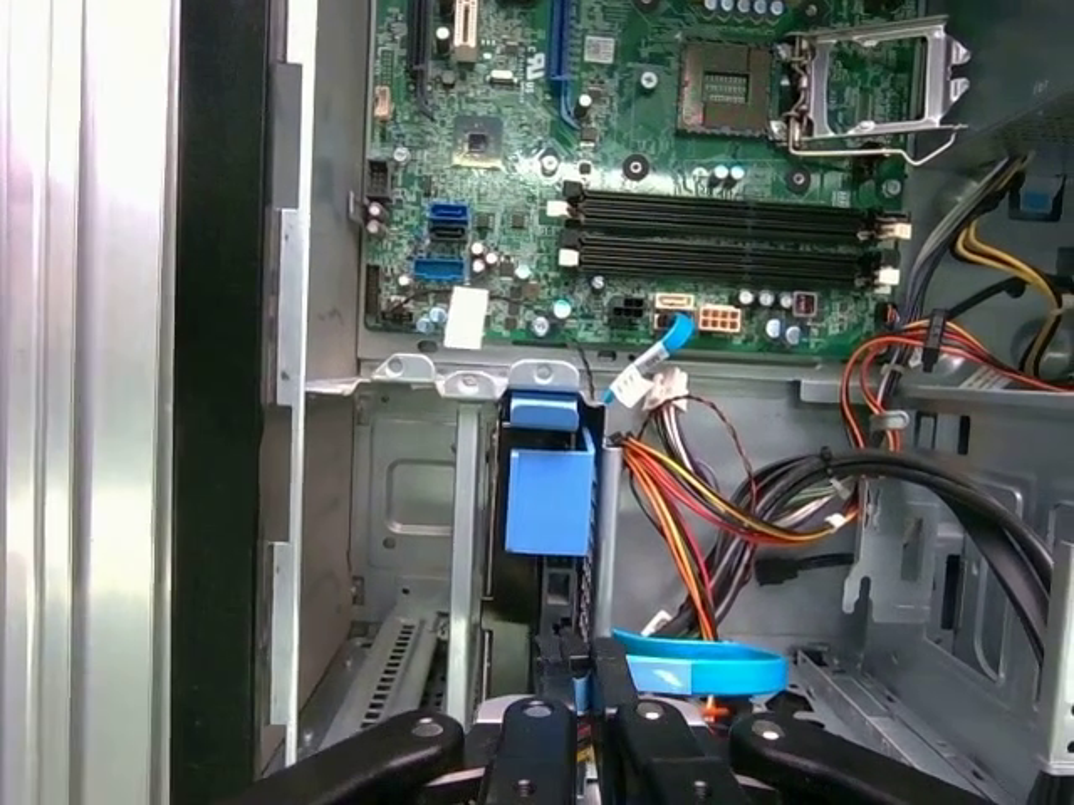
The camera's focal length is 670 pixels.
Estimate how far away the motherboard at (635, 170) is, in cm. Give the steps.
Actual size ≈ 24.6 cm
Edge pixels: (368, 160), (903, 180)
Size in pixels = √((903 - 368)² + (180 - 160)²) = 535 px
Distance = focal length · actual size / size in pixels = 670 · 24.6 / 535 = 30.8 cm
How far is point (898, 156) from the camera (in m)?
0.30
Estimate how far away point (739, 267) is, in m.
0.30
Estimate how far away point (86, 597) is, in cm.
32.6
